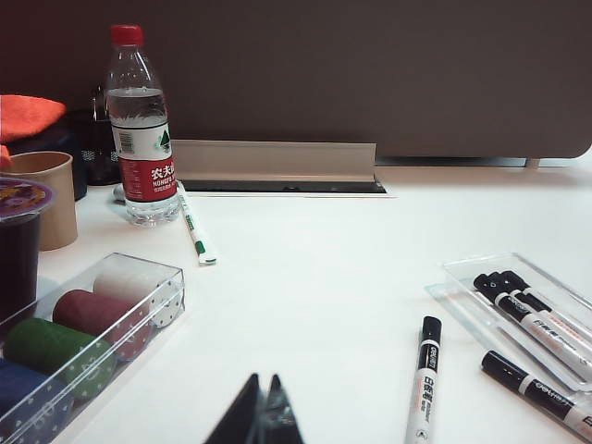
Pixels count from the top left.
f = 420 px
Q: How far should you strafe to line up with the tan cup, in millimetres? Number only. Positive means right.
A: -261
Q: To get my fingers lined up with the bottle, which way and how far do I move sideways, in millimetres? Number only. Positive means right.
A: -181
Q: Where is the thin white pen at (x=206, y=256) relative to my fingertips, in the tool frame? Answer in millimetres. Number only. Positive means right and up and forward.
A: [-100, -176, 319]
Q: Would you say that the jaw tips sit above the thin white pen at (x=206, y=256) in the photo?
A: no
